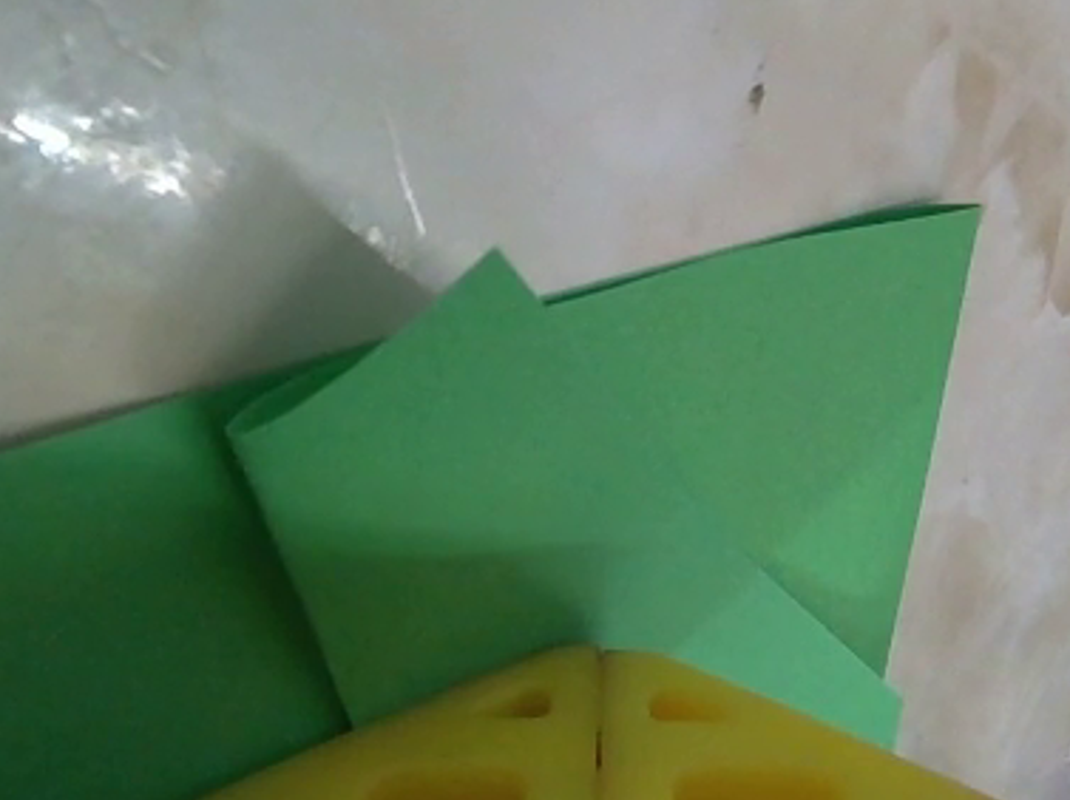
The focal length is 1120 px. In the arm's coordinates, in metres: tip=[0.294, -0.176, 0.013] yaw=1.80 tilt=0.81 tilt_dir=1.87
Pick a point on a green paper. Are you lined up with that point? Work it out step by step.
Green paper: pixel (478, 509)
Spot straight below the gripper: (583, 695)
Error right in the image ≈ -0.012 m
Error up in the image ≈ 0.025 m
Image right, in the arm's axes = (cos(yaw), sin(yaw)) = (cos(1.80), sin(1.80)) = (-0.227, 0.974)
Image up, in the arm's axes = (-sin(yaw), cos(yaw)) = (-0.974, -0.227)
Move = error right * image right + error up * image up = -0.012 * (-0.227, 0.974) + 0.025 * (-0.974, -0.227) = (-0.022, -0.017) m
Goal = tip + move = (0.294, -0.176) + (-0.022, -0.017) = (0.272, -0.193) m
Length of the move = sqrt((-0.022)^2 + (-0.017)^2) = 0.028 m
Lined up (within 0.02 m)? 0.028 >= 0.02, so no
